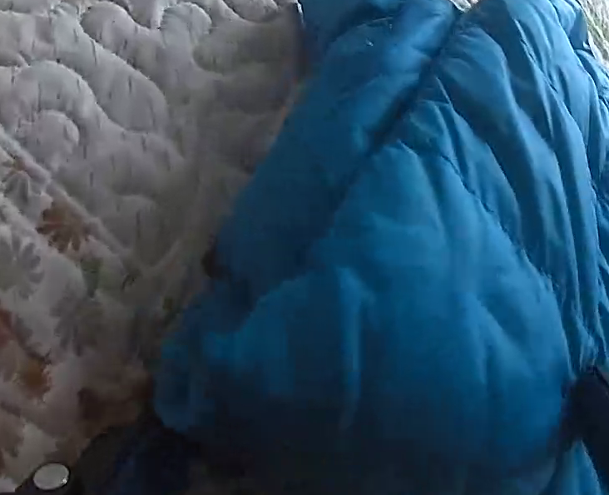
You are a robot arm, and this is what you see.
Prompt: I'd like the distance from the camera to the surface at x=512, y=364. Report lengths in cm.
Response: 8.7 cm

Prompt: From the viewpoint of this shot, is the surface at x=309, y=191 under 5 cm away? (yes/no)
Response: no

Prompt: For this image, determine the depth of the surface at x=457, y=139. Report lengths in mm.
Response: 102 mm

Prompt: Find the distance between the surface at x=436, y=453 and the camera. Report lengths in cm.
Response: 8.2 cm

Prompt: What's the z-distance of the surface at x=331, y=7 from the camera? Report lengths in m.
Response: 0.158 m

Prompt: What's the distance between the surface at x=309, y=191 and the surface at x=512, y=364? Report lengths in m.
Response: 0.052 m

